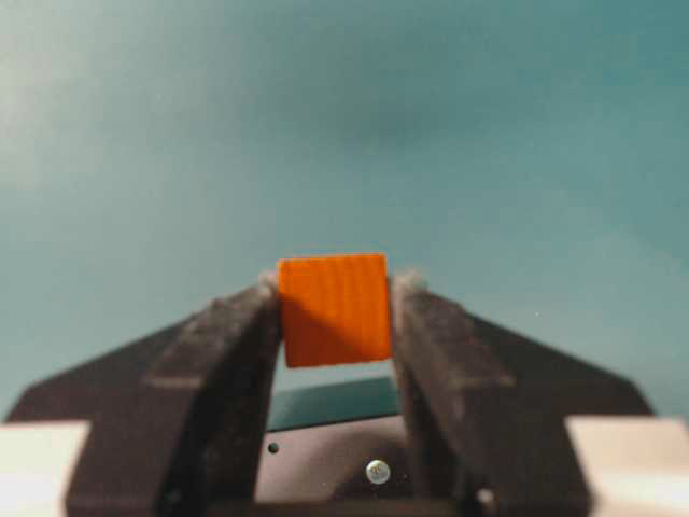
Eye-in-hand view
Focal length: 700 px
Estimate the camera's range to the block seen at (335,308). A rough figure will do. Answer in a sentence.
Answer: The camera depth at the block seen at (335,308) is 15 cm.
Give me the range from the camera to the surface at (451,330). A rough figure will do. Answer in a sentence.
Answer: In camera coordinates, the surface at (451,330) has a depth of 11 cm.
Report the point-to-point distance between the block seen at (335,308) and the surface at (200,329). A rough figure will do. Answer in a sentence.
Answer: A straight line from the block seen at (335,308) to the surface at (200,329) would be 4 cm long.
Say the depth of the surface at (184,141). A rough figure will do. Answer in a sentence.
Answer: The z-distance from the camera to the surface at (184,141) is 33 cm.
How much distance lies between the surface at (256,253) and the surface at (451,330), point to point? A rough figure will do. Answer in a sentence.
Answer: The vector from the surface at (256,253) to the surface at (451,330) has a length of 23 cm.
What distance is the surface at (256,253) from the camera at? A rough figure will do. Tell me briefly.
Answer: The camera depth at the surface at (256,253) is 33 cm.
